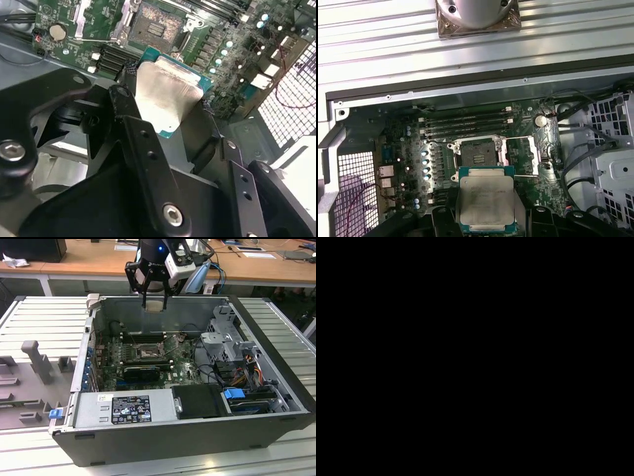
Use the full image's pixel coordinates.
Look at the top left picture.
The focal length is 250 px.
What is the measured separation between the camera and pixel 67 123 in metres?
0.100

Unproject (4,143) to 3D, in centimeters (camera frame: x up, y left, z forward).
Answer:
(-0.6, 3.8, 6.0)

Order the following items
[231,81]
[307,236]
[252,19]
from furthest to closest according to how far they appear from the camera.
[231,81] > [252,19] > [307,236]

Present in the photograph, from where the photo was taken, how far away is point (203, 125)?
0.137 meters

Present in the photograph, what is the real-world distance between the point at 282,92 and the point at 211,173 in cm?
23.6

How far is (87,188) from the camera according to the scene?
6.7cm

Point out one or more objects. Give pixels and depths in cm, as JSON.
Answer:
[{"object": "cpu cover", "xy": [81, 15], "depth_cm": 24.7}]

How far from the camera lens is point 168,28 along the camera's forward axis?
0.980ft

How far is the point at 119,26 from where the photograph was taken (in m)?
0.293

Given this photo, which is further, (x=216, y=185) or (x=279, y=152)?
(x=279, y=152)

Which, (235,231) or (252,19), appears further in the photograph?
(252,19)

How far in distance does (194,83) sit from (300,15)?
0.232 meters

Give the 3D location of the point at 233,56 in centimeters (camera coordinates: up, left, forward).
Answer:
(8.3, -10.0, 32.8)

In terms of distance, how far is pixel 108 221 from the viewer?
0.201 feet

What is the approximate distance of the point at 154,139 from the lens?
88mm

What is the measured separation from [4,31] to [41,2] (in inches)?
3.11

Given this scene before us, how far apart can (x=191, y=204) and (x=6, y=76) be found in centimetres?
26.8

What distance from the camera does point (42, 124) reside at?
0.085 m
